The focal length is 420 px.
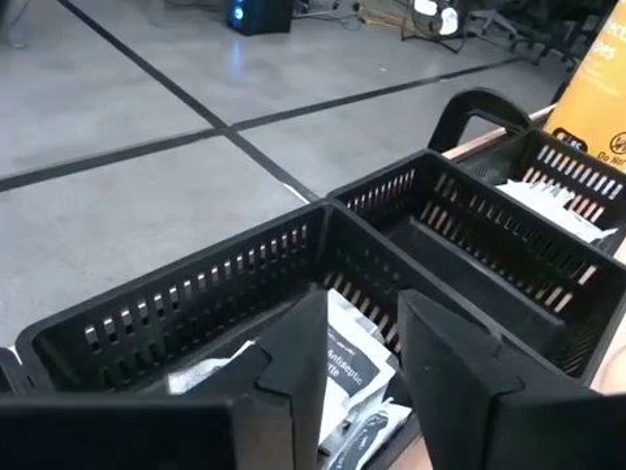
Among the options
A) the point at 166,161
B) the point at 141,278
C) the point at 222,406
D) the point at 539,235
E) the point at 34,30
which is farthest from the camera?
the point at 34,30

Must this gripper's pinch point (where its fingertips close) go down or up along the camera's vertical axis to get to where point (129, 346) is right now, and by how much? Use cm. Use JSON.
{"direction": "down", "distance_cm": 2.7}

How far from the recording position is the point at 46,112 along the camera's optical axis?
190.0 cm

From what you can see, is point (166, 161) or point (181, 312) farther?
point (166, 161)

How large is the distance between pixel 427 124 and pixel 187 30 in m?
1.837

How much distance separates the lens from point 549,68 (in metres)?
4.014

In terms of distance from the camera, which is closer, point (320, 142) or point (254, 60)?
point (320, 142)

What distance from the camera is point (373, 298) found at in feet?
0.753

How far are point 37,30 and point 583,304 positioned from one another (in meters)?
3.159

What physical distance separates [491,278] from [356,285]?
0.113m

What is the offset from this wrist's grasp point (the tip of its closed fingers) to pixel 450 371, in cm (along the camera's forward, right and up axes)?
(-3.7, 1.0, -0.3)

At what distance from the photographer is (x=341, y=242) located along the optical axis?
0.771 feet

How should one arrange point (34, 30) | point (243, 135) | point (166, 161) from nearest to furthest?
1. point (166, 161)
2. point (243, 135)
3. point (34, 30)

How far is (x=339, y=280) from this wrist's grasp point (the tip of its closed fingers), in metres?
0.136

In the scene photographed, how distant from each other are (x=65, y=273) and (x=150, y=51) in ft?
6.117

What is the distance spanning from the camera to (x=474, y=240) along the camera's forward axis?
300 mm

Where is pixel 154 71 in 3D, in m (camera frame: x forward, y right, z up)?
(2.441, -0.904, 0.935)

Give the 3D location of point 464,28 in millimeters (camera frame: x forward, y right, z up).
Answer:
(3966, 1450, 1970)

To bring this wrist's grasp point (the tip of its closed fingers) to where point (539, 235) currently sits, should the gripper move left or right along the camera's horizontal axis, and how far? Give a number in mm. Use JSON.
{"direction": "right", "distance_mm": 132}

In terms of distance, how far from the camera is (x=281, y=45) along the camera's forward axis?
3.173 metres

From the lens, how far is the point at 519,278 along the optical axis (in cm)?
28.2

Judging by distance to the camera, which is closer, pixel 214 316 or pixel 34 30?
pixel 214 316

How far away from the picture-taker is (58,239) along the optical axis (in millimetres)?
1368

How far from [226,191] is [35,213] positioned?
65.1 cm

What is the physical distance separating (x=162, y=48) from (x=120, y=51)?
9.98 inches

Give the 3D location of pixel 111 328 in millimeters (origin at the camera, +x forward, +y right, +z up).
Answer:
(170, -80, -37)

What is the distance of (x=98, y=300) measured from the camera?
162mm
